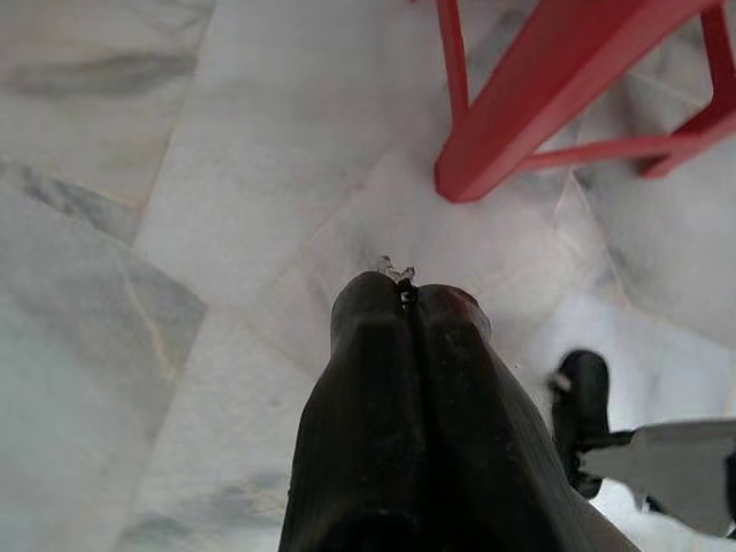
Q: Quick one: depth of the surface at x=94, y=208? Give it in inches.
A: Roughly 25.1 inches
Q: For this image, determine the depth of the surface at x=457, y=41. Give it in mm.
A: Roughly 525 millimetres
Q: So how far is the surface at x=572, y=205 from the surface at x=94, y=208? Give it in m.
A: Roughly 0.657 metres
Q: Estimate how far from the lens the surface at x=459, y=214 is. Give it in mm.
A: Roughly 644 millimetres
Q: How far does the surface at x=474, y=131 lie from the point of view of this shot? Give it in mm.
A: Roughly 495 millimetres
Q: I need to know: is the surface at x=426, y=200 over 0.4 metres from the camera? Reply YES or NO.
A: YES
